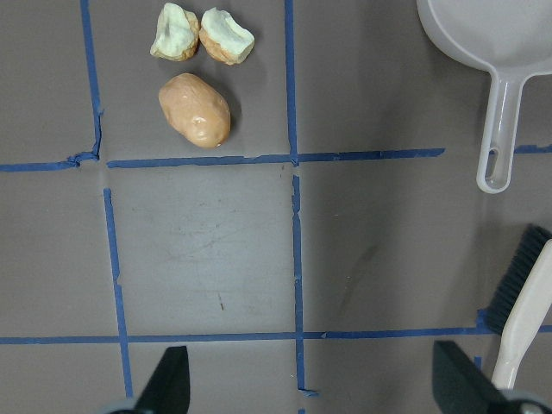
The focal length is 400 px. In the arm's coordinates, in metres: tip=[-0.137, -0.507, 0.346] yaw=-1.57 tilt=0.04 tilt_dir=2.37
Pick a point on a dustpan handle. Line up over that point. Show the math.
Dustpan handle: at (504, 97)
Where the gripper would land: (297, 214)
Error right in the picture ≈ 0.216 m
Error up in the picture ≈ 0.131 m
Picture right, in the arm's axes = (cos(yaw), sin(yaw)) = (cos(-1.57), sin(-1.57)) = (0.001, -1.000)
Picture up, in the arm's axes = (-sin(yaw), cos(yaw)) = (1.000, 0.001)
Move = error right × picture right + error up × picture up = 0.216 × (0.001, -1.000) + 0.131 × (1.000, 0.001) = (0.131, -0.216) m
Goal = tip + move = (-0.137, -0.507) + (0.131, -0.216) = (-0.006, -0.723) m
Length of the move = √(0.131² + (-0.216)²) = 0.253 m
Lined up to begin with (within 0.02 m)? 0.253 ≥ 0.02, so no
